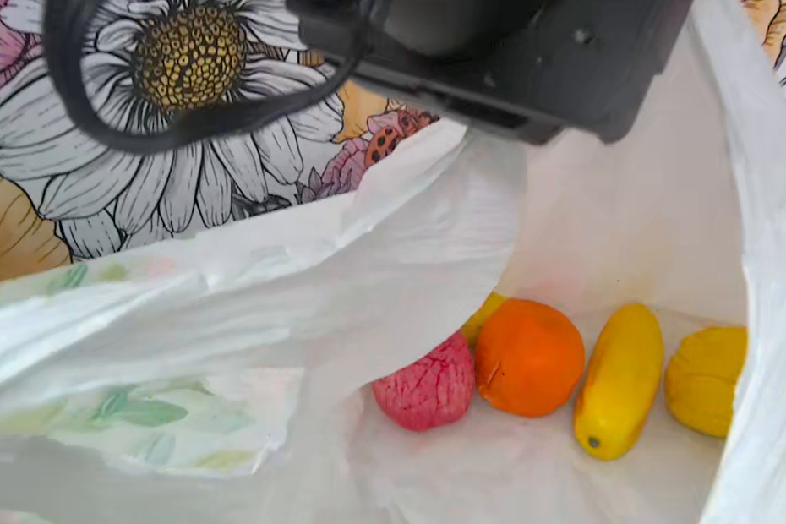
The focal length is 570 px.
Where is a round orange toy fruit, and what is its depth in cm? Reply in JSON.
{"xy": [527, 350], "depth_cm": 37.7}
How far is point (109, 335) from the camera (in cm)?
10.0
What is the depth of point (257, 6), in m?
0.512
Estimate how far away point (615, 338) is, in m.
0.409
